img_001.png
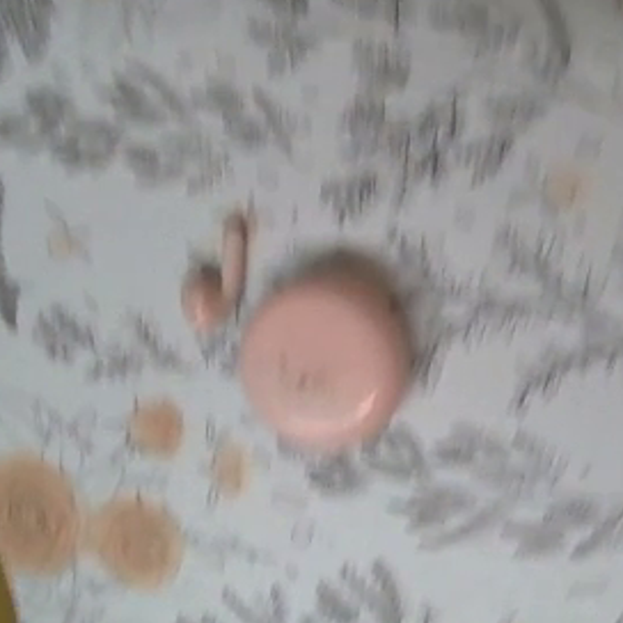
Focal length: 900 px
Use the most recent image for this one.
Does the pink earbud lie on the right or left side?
Left
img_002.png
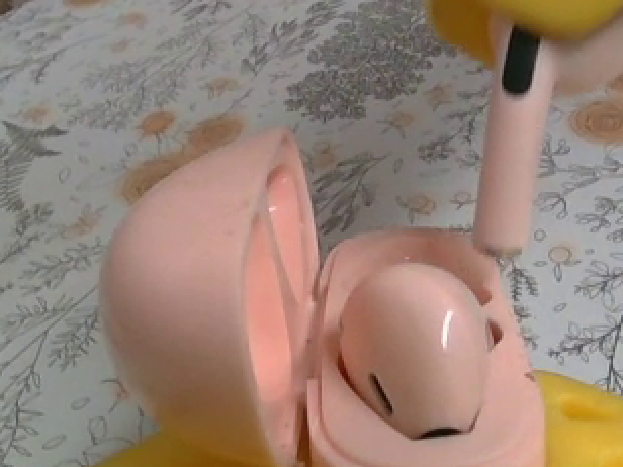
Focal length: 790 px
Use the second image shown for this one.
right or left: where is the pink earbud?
Right
